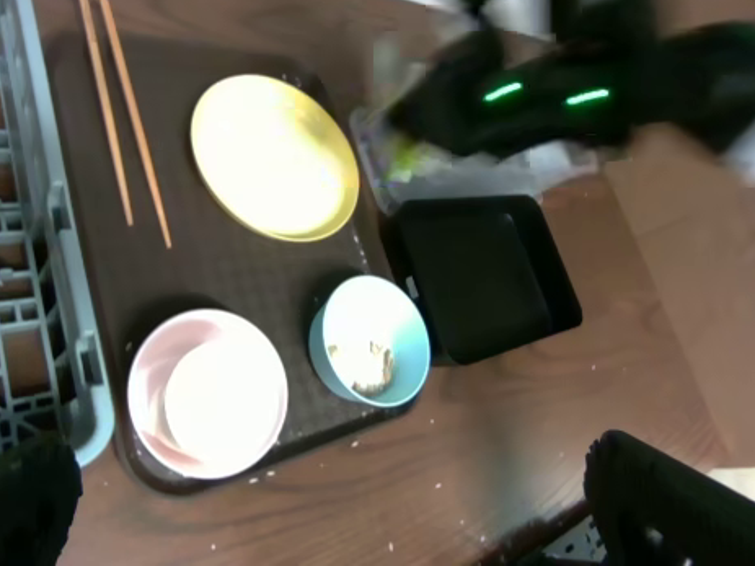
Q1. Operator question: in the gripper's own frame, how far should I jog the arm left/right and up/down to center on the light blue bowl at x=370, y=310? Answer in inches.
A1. right: 1.8 in / down: 7.4 in

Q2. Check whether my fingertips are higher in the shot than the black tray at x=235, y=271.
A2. no

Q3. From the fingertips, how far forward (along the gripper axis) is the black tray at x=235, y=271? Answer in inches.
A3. 14.0 in

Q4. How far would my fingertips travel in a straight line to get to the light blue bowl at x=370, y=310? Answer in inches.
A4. 16.8 in

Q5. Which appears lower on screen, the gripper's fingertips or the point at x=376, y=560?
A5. the point at x=376, y=560

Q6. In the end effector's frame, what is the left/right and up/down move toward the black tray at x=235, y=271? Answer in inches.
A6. left: 3.1 in / down: 5.3 in

